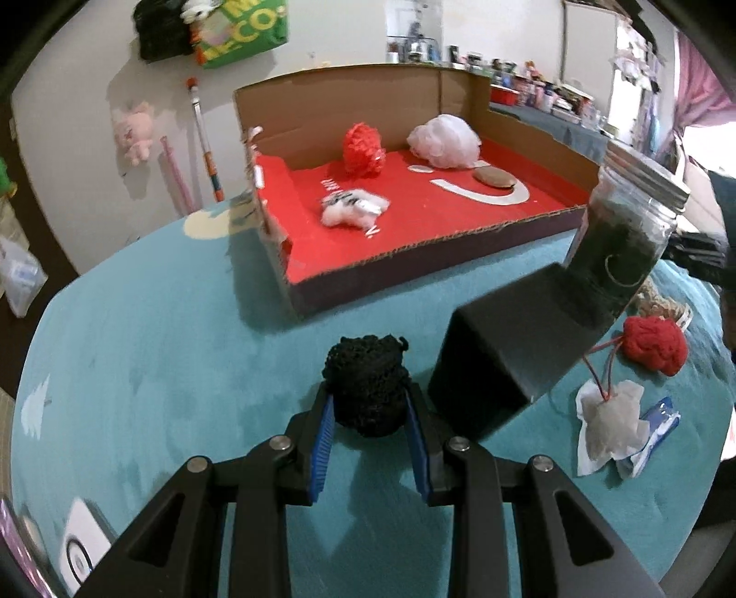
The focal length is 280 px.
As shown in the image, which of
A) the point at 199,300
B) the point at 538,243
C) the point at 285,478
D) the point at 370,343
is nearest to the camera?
the point at 285,478

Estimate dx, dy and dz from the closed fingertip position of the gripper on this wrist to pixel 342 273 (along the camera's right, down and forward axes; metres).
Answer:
(-0.014, -0.060, 0.020)

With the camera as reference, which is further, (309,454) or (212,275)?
(212,275)

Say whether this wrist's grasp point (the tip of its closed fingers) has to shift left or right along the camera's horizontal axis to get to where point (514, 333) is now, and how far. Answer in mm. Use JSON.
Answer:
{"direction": "right", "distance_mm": 48}

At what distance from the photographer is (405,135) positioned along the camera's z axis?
13.77 inches

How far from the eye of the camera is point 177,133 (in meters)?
0.74

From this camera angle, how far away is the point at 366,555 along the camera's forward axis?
91 mm

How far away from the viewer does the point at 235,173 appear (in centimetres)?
100.2

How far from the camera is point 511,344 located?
82 mm

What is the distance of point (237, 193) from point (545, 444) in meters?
1.33

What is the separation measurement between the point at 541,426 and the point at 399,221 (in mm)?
193

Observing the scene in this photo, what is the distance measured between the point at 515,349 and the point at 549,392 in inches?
3.40

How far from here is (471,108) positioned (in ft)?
1.11

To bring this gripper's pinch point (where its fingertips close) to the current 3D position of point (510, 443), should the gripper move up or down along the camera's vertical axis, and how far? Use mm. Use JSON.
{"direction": "down", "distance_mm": 28}

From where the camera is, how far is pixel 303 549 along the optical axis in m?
0.09

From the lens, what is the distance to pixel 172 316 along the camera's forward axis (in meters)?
0.18

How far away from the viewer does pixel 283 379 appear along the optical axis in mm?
150

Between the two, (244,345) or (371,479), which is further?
(244,345)

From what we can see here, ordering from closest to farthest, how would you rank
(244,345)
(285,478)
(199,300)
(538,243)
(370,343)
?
(285,478) < (370,343) < (244,345) < (199,300) < (538,243)

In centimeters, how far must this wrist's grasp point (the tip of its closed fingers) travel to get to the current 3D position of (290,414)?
4.3

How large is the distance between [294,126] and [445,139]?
0.19 metres

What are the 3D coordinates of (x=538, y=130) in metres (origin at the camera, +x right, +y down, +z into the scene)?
(0.225, -0.250, 0.260)

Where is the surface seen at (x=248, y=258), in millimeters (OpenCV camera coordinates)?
(-102, -52, 221)

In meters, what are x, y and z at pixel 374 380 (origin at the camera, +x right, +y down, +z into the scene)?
(0.002, 0.023, 0.105)

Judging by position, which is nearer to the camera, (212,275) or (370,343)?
(370,343)

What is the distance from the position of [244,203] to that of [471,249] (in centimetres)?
26.1

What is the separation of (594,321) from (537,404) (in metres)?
0.07
